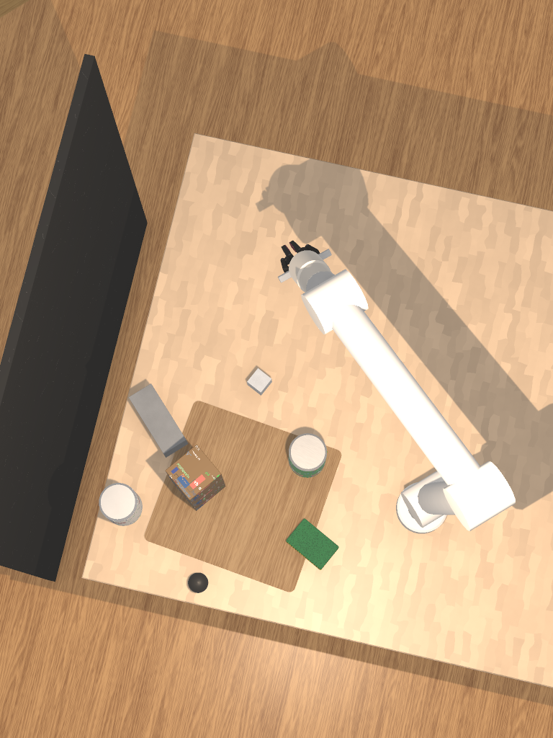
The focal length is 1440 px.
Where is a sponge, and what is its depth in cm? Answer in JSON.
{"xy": [312, 544], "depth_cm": 281.8}
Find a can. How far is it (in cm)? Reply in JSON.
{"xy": [120, 504], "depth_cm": 275.4}
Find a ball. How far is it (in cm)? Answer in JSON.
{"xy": [198, 582], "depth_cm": 279.4}
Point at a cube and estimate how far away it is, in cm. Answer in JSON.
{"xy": [259, 381], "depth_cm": 287.4}
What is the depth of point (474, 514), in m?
2.17
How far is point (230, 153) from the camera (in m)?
3.00
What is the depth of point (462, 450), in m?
2.21
